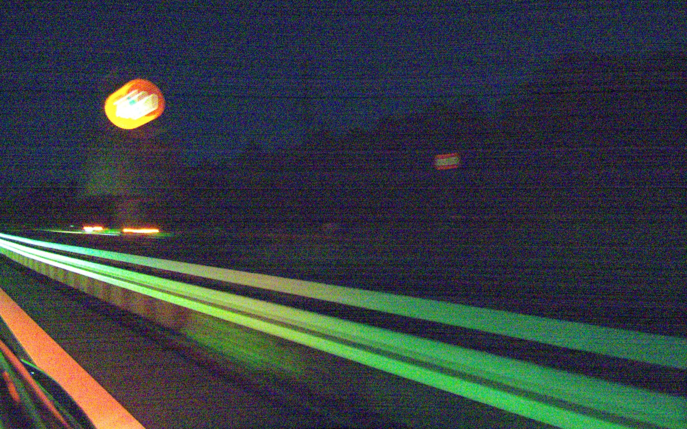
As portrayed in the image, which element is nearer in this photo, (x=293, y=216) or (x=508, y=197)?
(x=508, y=197)

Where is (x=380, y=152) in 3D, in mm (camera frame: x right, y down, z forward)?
(4324, -5930, 36040)

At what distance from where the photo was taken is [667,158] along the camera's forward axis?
848 inches

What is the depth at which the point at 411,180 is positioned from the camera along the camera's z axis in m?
30.7

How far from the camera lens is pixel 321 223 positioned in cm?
3732

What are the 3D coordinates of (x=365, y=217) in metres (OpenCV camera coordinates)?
(2.59, 0.43, 33.30)

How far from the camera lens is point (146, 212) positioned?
66.2 m

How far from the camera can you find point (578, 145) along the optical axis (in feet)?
74.7

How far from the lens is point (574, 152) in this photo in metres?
22.9

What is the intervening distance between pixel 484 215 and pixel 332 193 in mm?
15448

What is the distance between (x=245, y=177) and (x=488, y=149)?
94.2 ft

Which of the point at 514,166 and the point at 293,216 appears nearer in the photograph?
the point at 514,166

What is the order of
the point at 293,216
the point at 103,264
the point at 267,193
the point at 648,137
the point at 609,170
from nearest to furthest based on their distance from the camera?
the point at 103,264 < the point at 648,137 < the point at 609,170 < the point at 293,216 < the point at 267,193

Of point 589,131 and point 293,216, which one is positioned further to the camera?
point 293,216

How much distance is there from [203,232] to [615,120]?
4347 cm

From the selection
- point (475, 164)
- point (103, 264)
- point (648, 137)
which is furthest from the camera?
point (475, 164)

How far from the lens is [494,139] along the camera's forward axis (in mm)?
29946

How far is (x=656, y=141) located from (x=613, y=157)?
2.37m

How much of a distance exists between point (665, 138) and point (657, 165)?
1624 millimetres

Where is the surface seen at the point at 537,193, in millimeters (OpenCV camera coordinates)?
(14097, -1332, 25181)

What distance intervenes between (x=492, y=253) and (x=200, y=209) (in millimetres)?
44228

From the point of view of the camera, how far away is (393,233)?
96.1ft

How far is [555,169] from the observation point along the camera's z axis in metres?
24.7
